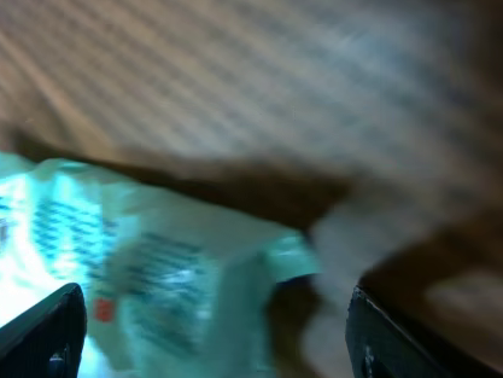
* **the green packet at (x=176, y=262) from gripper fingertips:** 15 millimetres
